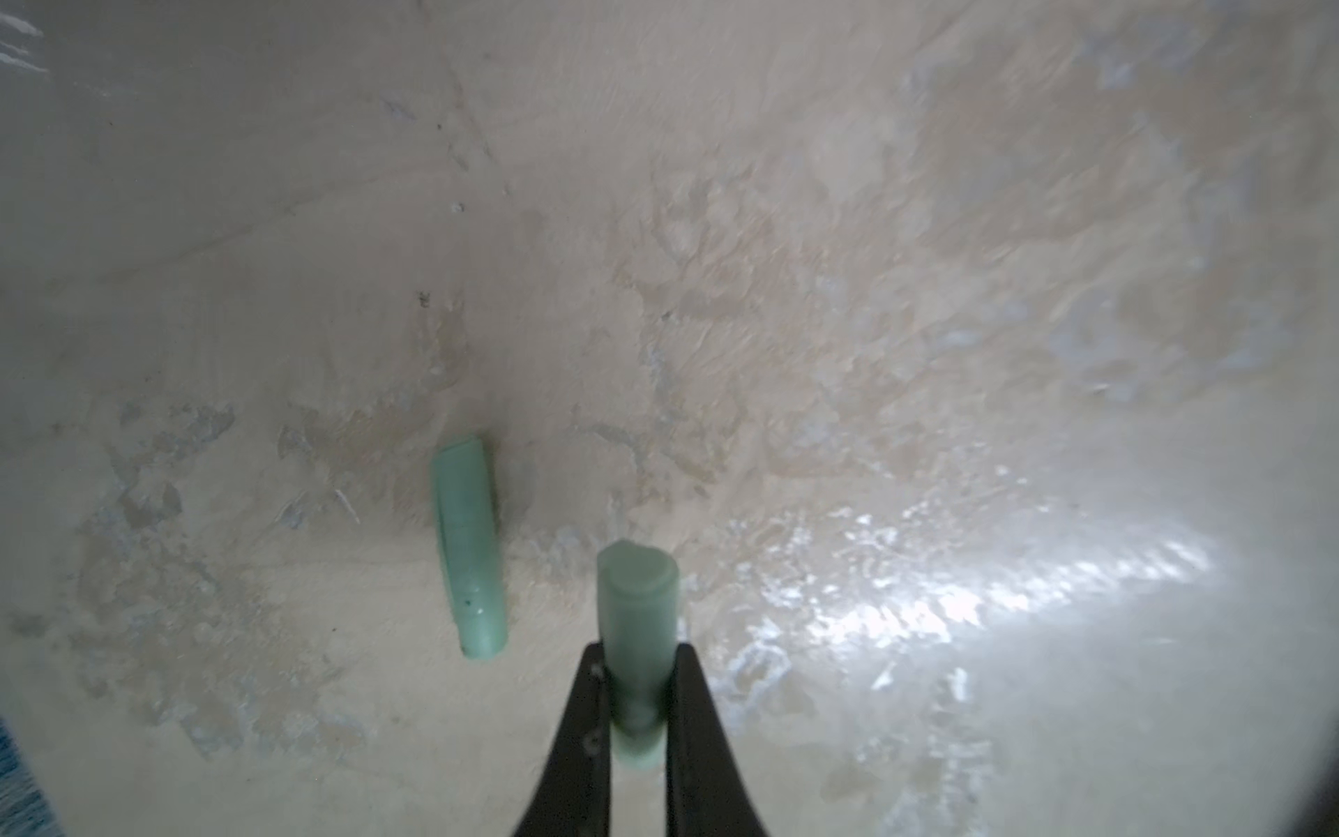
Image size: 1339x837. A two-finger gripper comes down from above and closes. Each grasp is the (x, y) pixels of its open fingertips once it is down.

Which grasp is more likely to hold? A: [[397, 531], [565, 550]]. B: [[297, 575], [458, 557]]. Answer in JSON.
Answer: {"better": "A", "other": "finger_hits_object"}

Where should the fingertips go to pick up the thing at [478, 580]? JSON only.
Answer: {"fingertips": [[414, 542], [543, 539]]}

